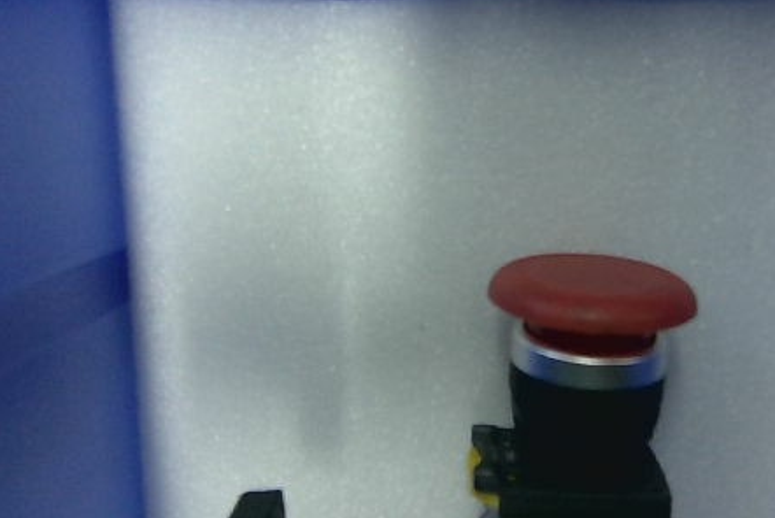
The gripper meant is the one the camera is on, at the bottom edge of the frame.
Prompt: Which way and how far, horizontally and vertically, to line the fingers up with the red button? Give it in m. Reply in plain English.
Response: Slide 0.004 metres to the right and 0.044 metres up.

